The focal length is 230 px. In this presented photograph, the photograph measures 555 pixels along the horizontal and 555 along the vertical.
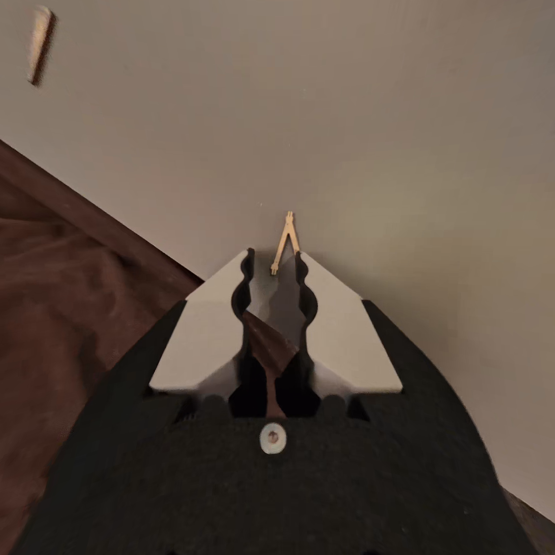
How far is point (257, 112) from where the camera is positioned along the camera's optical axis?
16.1 centimetres

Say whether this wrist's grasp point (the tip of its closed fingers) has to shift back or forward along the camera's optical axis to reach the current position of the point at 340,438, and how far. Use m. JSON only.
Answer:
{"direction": "back", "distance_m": 0.103}

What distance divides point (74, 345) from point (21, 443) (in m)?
0.057

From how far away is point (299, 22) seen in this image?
0.524ft

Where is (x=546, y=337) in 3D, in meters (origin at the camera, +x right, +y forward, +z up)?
(0.177, 0.153, -0.040)

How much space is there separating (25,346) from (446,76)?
13.09 inches

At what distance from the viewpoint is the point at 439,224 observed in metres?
0.156

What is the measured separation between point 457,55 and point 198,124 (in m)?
0.180

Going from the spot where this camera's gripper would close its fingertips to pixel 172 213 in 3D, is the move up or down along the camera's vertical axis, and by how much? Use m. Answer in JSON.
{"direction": "up", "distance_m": 0.030}

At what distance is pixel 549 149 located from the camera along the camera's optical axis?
15.3cm

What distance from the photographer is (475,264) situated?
0.509ft

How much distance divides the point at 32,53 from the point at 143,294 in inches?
7.22

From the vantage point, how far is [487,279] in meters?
0.155

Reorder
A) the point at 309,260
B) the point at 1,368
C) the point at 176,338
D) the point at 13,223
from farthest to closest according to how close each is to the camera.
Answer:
1. the point at 13,223
2. the point at 1,368
3. the point at 309,260
4. the point at 176,338

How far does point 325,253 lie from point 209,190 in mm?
92

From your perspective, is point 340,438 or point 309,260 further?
point 309,260

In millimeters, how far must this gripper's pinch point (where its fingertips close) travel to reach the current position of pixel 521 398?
188

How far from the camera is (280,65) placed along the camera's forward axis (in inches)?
6.31

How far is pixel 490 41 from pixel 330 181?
138 mm

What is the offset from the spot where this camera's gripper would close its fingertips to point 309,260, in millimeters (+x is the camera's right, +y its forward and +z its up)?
(18, -30, -6)

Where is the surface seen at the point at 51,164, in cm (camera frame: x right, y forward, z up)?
(-16.1, 16.6, 8.1)

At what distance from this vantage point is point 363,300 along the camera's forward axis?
9.4cm

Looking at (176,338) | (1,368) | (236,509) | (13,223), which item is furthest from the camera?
(13,223)

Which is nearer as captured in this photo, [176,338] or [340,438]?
[340,438]

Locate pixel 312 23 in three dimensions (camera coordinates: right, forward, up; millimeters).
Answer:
(24, 159, 174)

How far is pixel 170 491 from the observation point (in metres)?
0.042

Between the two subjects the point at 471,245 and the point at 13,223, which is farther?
the point at 13,223
